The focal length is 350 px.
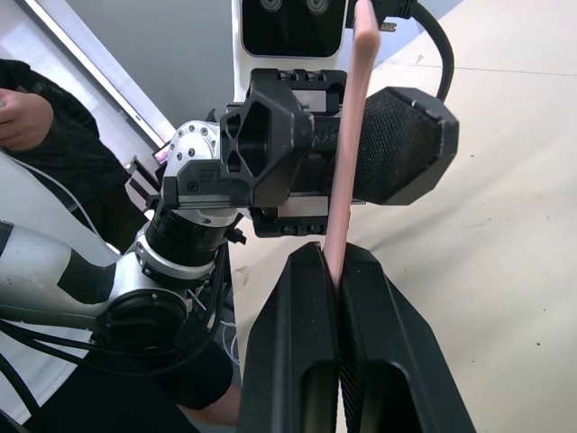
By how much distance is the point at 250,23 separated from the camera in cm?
13.0

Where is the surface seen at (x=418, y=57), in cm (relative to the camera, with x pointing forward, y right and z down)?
(59.7, 22.0, -26.2)

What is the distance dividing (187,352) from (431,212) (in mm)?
243

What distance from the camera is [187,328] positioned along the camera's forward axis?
0.31 m

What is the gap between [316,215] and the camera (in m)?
0.14

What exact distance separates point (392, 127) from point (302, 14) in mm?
73

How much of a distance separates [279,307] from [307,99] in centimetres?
8.2

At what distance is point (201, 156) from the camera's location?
8.95 inches

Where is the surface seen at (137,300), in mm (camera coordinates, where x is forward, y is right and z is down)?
(275, -115, 67)

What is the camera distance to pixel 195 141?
0.765 ft

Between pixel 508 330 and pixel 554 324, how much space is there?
0.072 feet

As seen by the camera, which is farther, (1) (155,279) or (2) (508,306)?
(1) (155,279)

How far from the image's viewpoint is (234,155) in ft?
0.37

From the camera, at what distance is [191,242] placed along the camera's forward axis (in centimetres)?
26.6

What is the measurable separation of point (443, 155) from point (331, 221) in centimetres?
2.6

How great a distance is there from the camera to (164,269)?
27.4 centimetres

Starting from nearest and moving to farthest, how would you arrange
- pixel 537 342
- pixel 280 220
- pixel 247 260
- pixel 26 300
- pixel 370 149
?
pixel 370 149
pixel 280 220
pixel 537 342
pixel 26 300
pixel 247 260

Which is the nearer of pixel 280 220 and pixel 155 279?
pixel 280 220

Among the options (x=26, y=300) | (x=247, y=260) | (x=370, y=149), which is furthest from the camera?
(x=247, y=260)

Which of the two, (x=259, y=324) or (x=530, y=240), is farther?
(x=530, y=240)

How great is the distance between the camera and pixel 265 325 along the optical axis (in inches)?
2.60

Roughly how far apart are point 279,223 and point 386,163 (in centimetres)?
6.5

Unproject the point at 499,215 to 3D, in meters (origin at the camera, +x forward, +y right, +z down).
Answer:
(0.264, 0.157, 0.001)
